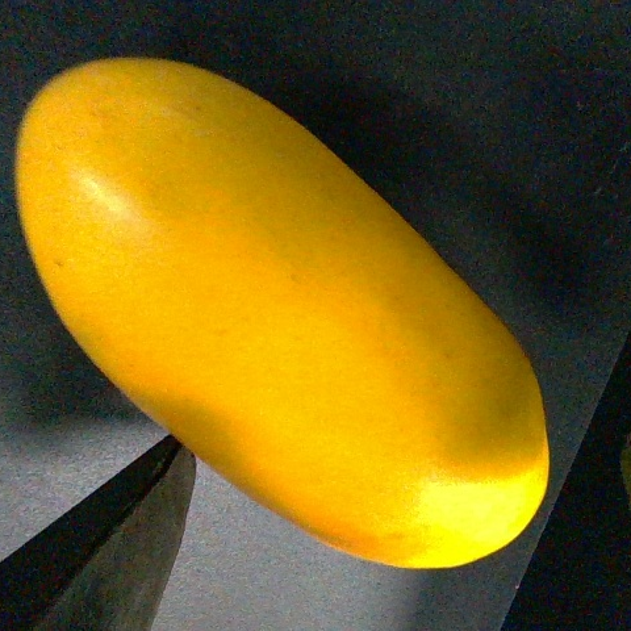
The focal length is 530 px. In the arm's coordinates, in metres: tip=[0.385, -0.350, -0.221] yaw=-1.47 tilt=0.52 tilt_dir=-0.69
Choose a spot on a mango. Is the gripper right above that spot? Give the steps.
Mango: at (274, 308)
Spot straight below the gripper: (394, 439)
Error right in the picture ≈ -0.026 m
Error up in the picture ≈ 0.029 m
Picture right, in the arm's axes = (cos(yaw), sin(yaw)) = (cos(-1.47), sin(-1.47)) = (0.101, -0.995)
Picture up, in the arm's axes = (-sin(yaw), cos(yaw)) = (0.995, 0.101)
Move = error right × picture right + error up × picture up = -0.026 × (0.101, -0.995) + 0.029 × (0.995, 0.101) = (0.026, 0.029) m
Goal = tip + move = (0.385, -0.350) + (0.026, 0.029) = (0.411, -0.321) m
Distance to move = √(0.026² + 0.029²) = 0.039 m
Lined up (within 0.02 m)? 0.039 ≥ 0.02, so no
